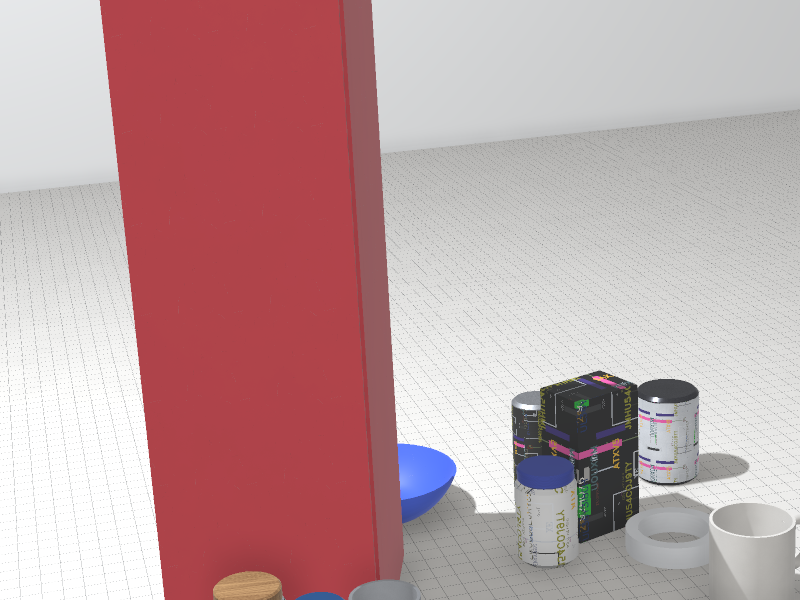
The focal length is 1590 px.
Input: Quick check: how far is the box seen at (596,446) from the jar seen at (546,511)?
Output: The distance separating the box seen at (596,446) and the jar seen at (546,511) is roughly 0.10 m.
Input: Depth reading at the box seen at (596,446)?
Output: Seen from the camera, the box seen at (596,446) lies at a depth of 1.72 m.
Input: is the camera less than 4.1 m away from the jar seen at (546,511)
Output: yes
